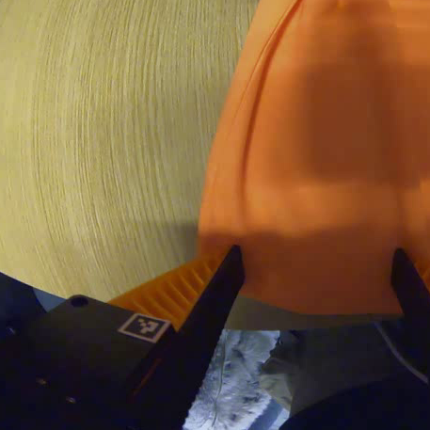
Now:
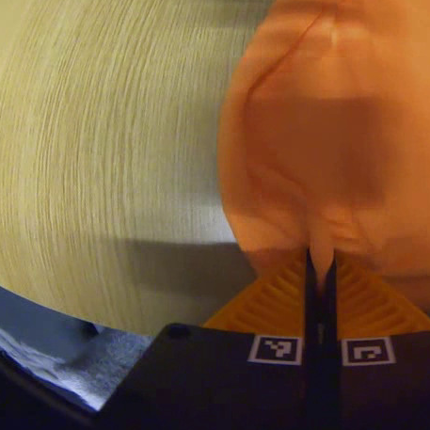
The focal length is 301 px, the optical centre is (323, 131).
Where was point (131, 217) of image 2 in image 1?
[168, 206]
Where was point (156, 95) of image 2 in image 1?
[173, 84]
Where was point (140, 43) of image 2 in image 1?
[149, 40]
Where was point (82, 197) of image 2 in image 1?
[121, 195]
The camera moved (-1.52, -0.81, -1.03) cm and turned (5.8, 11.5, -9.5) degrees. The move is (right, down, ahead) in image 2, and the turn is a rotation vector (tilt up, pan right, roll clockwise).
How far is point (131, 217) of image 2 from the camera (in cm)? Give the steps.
Match in image 1: (168, 206)
Lens distortion: too large to triangulate
Depth by eye ≈ 12.3 cm
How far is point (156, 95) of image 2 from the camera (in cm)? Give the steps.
Match in image 1: (173, 84)
Lens distortion: too large to triangulate
Depth by eye ≈ 14.0 cm
